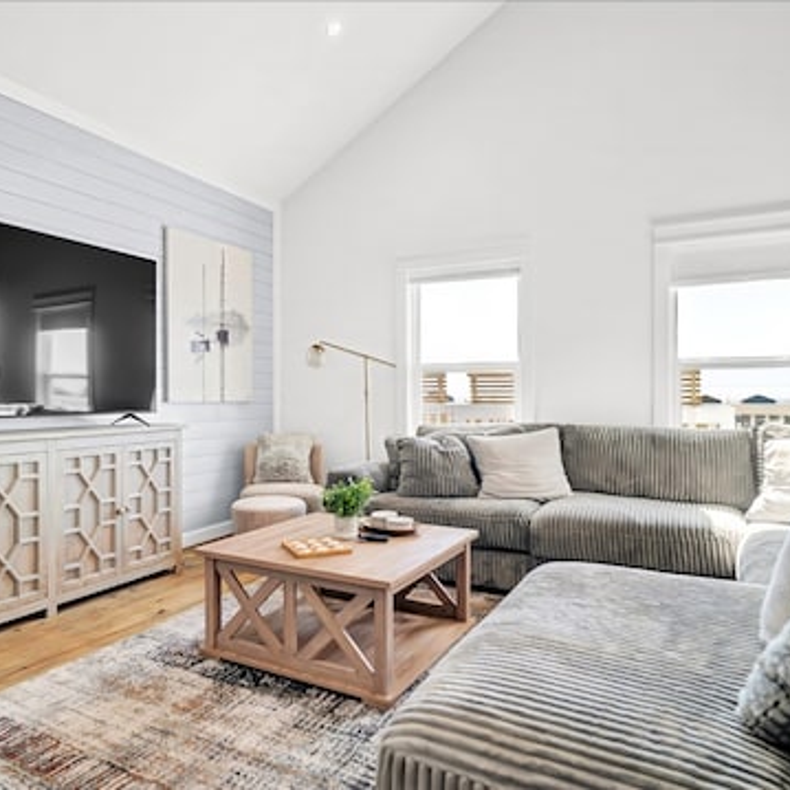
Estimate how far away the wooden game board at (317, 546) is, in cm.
252.0
